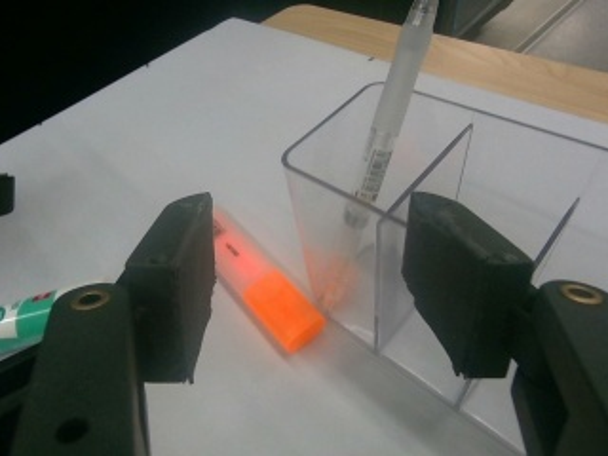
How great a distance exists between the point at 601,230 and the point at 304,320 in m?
0.123

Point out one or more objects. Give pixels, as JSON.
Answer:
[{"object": "clear holder", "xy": [392, 280]}]

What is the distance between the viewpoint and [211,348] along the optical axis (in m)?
0.212

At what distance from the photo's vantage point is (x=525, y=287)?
77 mm

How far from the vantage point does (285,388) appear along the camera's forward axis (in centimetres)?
19.5

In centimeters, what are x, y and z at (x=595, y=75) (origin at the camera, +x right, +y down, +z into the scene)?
(24.6, -13.0, 36.2)

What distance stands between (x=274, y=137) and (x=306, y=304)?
0.162 m

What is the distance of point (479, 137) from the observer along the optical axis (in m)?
0.155

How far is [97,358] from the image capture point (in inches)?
2.21

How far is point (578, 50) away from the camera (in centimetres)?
165.4

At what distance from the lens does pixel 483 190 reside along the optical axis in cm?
16.8

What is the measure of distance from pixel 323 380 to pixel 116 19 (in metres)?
0.592

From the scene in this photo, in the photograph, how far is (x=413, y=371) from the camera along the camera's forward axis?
194 millimetres

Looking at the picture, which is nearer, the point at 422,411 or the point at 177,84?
the point at 422,411

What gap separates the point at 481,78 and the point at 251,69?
212 mm

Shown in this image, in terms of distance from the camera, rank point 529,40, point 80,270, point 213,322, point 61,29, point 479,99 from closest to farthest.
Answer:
point 213,322
point 80,270
point 479,99
point 61,29
point 529,40

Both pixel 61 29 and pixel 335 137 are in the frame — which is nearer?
pixel 335 137

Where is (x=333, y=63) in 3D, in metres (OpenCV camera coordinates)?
(0.027, -0.153, 0.387)
